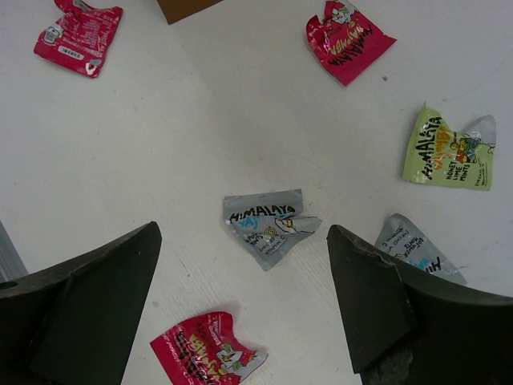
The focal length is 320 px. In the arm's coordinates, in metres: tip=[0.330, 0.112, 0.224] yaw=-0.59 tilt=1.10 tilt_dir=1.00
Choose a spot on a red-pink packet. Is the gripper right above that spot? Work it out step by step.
Red-pink packet: pixel (75, 43)
Where the gripper would land: (257, 250)
Offset right in the picture ≈ -0.235 m
Offset up in the picture ≈ 0.261 m
Picture right, in the arm's axes = (cos(yaw), sin(yaw)) = (cos(-0.59), sin(-0.59)) = (0.831, -0.556)
Picture up, in the arm's axes = (-sin(yaw), cos(yaw)) = (0.556, 0.831)
Move = offset right × picture right + offset up × picture up = -0.235 × (0.831, -0.556) + 0.261 × (0.556, 0.831) = (-0.050, 0.348) m
New position = tip + move = (0.330, 0.112) + (-0.050, 0.348) = (0.280, 0.460) m
Distance to move = √((-0.050)² + 0.348²) = 0.352 m
Lined up (within 0.02 m)? 0.352 ≥ 0.02, so no
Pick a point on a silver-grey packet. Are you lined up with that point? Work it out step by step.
Silver-grey packet: pixel (262, 220)
Where the gripper would land: (257, 250)
Offset right in the picture ≈ 0.006 m
Offset up in the picture ≈ 0.031 m
Picture right, in the arm's axes = (cos(yaw), sin(yaw)) = (cos(-0.59), sin(-0.59)) = (0.831, -0.556)
Picture up, in the arm's axes = (-sin(yaw), cos(yaw)) = (0.556, 0.831)
Move = offset right × picture right + offset up × picture up = 0.006 × (0.831, -0.556) + 0.031 × (0.556, 0.831) = (0.022, 0.022) m
New position = tip + move = (0.330, 0.112) + (0.022, 0.022) = (0.352, 0.134) m
Distance to move = √(0.022² + 0.022²) = 0.031 m
Lined up (within 0.02 m)? 0.031 ≥ 0.02, so no
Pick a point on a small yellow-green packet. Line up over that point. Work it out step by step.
Small yellow-green packet: pixel (444, 156)
Where the gripper would land: (257, 250)
Offset right in the picture ≈ 0.209 m
Offset up in the picture ≈ 0.104 m
Picture right, in the arm's axes = (cos(yaw), sin(yaw)) = (cos(-0.59), sin(-0.59)) = (0.831, -0.556)
Picture up, in the arm's axes = (-sin(yaw), cos(yaw)) = (0.556, 0.831)
Move = offset right × picture right + offset up × picture up = 0.209 × (0.831, -0.556) + 0.104 × (0.556, 0.831) = (0.232, -0.030) m
New position = tip + move = (0.330, 0.112) + (0.232, -0.030) = (0.562, 0.082) m
Distance to move = √(0.232² + (-0.030)²) = 0.234 m
Lined up already (within 0.02 m)? 0.234 ≥ 0.02, so no
